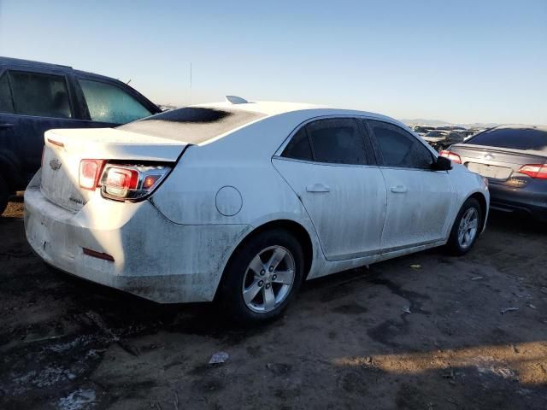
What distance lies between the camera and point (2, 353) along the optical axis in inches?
99.0

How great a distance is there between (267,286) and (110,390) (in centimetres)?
114

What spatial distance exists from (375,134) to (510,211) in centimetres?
315

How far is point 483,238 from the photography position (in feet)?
19.5

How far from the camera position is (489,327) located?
3.33 meters

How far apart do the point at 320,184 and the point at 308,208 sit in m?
0.22

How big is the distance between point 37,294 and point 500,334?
3418 millimetres

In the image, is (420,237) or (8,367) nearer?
(8,367)

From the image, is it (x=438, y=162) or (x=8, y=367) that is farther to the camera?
(x=438, y=162)

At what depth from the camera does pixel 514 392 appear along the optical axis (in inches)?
100.0

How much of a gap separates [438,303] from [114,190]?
2739mm

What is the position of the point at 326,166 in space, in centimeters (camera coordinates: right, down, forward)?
(39, -28, 324)

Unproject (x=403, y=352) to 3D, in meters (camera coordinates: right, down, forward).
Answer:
(0.84, 0.95, 2.86)

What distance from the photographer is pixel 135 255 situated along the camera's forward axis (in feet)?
7.82

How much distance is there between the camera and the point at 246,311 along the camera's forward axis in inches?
113

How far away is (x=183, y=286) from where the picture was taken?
256 centimetres

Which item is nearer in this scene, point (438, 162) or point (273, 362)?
point (273, 362)

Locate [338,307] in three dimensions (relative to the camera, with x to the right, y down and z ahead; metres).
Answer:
(0.51, 0.80, 3.47)

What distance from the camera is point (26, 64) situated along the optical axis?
4.74 metres

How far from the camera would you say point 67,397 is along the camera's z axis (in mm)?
2195

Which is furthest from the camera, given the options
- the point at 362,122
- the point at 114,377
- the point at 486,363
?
the point at 362,122

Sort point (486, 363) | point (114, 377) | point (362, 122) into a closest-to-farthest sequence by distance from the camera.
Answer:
point (114, 377) → point (486, 363) → point (362, 122)

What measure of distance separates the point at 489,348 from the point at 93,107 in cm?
475
